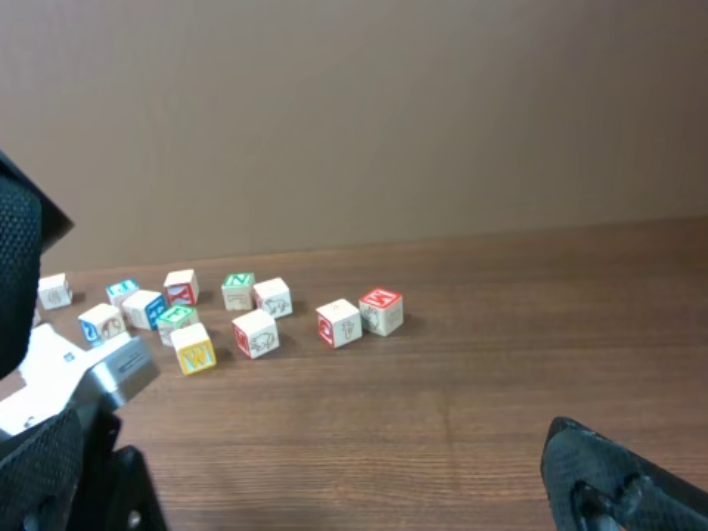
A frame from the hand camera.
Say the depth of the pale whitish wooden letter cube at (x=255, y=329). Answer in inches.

16.8in

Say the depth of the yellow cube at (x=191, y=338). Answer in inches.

16.6in

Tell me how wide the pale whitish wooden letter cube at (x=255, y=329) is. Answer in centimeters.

4.0cm

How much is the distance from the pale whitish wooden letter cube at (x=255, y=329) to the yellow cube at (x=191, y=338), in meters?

0.057m

